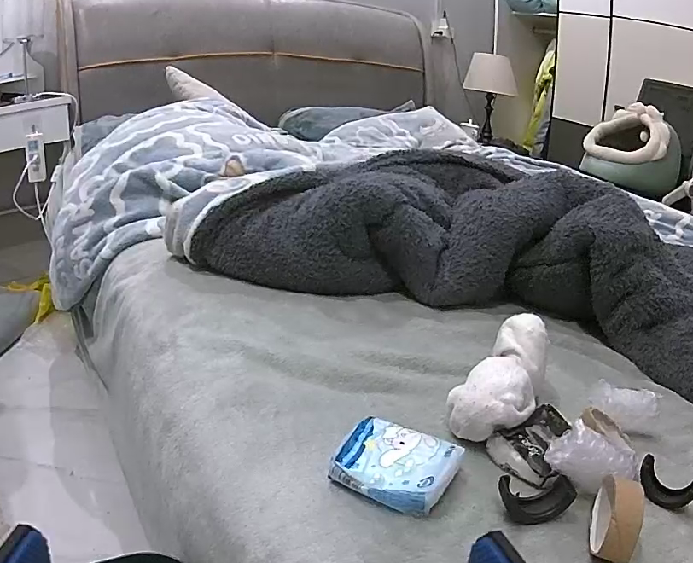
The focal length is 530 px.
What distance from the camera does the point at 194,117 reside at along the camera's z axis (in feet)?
3.852

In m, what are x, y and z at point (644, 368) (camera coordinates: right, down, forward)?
(0.320, 0.074, 0.489)

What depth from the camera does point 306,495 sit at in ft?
1.011

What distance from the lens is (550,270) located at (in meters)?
0.559

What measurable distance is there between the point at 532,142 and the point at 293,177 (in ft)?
7.850

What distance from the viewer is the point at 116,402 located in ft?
2.258

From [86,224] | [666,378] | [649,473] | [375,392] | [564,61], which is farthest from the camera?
[564,61]

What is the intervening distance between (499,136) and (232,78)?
4.954 feet

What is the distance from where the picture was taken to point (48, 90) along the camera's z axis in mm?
1497

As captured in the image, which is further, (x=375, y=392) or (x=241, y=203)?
(x=241, y=203)

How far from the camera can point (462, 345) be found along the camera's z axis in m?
0.496

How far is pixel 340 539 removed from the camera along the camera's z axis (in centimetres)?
27.5

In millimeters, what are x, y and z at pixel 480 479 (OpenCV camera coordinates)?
(91, 124, 318)

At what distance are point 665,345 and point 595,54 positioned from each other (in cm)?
226.6

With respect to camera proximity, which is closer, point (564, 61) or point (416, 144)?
point (416, 144)

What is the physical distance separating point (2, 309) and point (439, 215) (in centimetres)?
127.7

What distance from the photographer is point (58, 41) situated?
4.705ft

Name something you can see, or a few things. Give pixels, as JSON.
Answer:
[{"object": "blue patterned duvet", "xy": [158, 162]}]
